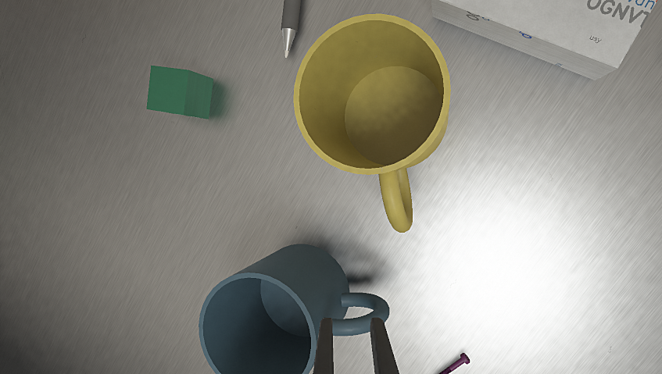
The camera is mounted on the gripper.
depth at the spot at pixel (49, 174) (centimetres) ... 38.3
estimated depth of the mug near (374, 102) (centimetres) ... 29.1
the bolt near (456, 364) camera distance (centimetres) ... 28.6
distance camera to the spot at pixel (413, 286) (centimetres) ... 29.6
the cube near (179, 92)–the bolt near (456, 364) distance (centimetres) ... 28.3
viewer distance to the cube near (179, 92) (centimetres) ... 30.1
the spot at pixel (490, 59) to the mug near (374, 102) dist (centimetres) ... 8.2
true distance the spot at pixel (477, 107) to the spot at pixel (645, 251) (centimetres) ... 13.9
